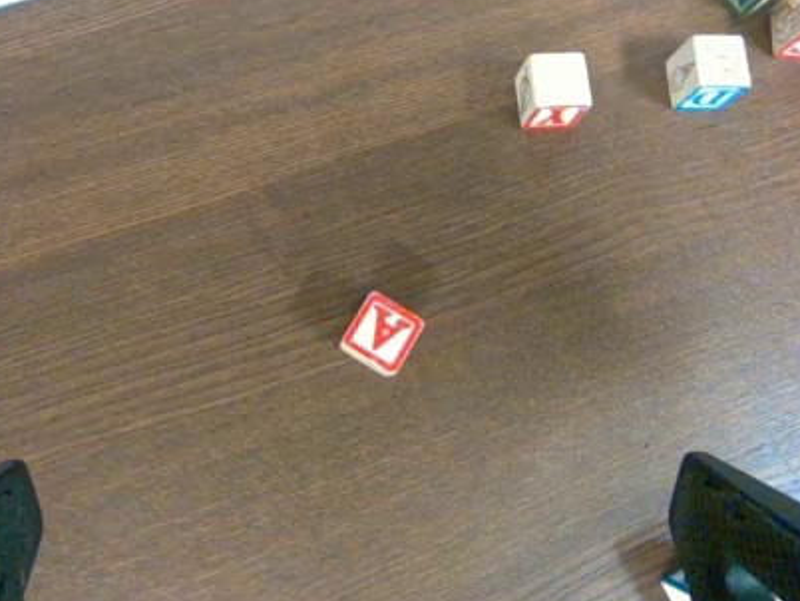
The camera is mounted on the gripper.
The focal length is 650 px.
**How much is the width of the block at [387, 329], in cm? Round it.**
Roughly 3 centimetres.

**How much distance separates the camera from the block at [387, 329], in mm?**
It's about 311 millimetres away.

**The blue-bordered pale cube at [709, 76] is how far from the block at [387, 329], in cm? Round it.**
Around 23 centimetres, point to point.

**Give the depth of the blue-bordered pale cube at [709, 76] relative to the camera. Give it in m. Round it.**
Looks like 0.35 metres.

